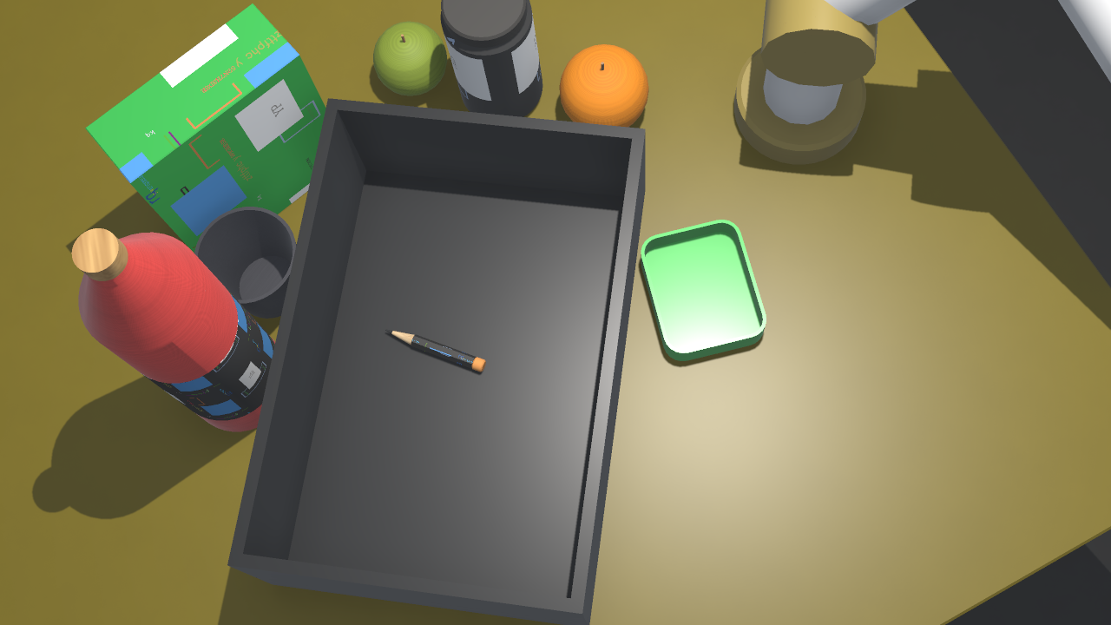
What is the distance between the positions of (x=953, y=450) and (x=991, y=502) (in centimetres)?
4.9

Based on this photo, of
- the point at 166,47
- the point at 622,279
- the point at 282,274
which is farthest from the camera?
the point at 166,47

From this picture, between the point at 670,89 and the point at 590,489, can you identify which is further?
the point at 670,89

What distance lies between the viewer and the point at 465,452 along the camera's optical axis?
1.069 metres

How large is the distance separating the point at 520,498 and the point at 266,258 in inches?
12.29

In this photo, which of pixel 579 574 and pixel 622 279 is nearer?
pixel 579 574

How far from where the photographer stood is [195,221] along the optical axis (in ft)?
3.502

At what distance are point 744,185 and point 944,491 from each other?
310 mm

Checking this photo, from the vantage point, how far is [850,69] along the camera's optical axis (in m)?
0.985

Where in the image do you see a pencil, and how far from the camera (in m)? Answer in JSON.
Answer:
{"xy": [441, 351], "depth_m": 1.087}

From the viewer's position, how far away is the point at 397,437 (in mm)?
1077

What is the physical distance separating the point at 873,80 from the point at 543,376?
401mm

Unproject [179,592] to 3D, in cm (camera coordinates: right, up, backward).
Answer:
(-30.7, -22.8, -105.0)

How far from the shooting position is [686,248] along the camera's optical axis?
111.3 centimetres

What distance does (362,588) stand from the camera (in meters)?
0.965

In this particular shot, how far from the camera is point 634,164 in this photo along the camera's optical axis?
3.326 ft

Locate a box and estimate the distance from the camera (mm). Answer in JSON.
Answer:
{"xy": [219, 128], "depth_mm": 991}

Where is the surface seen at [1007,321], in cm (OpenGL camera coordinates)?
(37.8, -0.8, -107.7)

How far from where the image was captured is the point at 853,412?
1.061m
